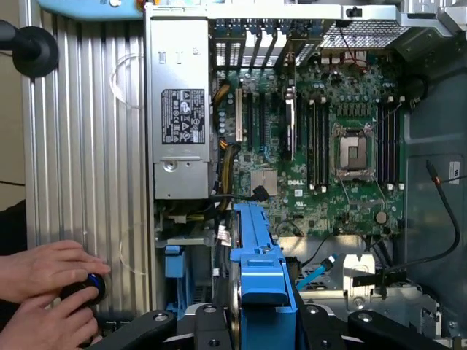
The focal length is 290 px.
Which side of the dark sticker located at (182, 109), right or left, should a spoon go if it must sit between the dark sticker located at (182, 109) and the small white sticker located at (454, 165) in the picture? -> Right.
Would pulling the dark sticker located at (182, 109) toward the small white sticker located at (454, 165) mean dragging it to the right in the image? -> Yes.
